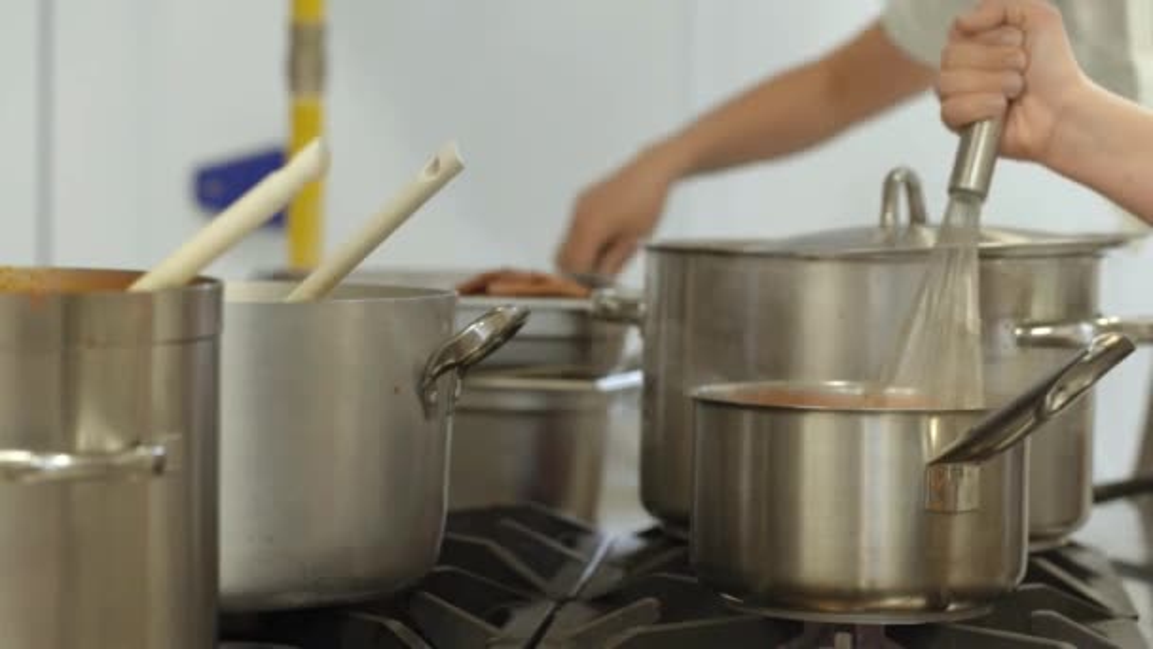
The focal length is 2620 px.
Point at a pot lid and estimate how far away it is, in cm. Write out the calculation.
Pixel: (903, 236)
Edges: (649, 247), (1138, 236)
Apparent size = sqrt((1138 - 649)^2 + (247 - 236)^2) = 489 px
True size ≈ 36.4 cm
Distance = focal length * true size / apparent size = 2620 * 36.4 / 489 = 195.0 cm
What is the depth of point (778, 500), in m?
1.657
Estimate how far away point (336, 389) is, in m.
1.677
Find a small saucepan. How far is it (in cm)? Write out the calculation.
Pixel: (867, 494)
Edges: (693, 524), (1133, 346)
Apparent size = sqrt((1133 - 693)^2 + (524 - 346)^2) = 475 px
True size ≈ 29.9 cm
Distance = focal length * true size / apparent size = 2620 * 29.9 / 475 = 164.9 cm
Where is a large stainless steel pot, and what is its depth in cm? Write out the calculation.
Pixel: (858, 329)
Edges: (596, 310), (1150, 336)
Apparent size = sqrt((1150 - 596)^2 + (336 - 310)^2) = 555 px
True size ≈ 41.0 cm
Distance = focal length * true size / apparent size = 2620 * 41.0 / 555 = 193.5 cm
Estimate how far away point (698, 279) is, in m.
1.965
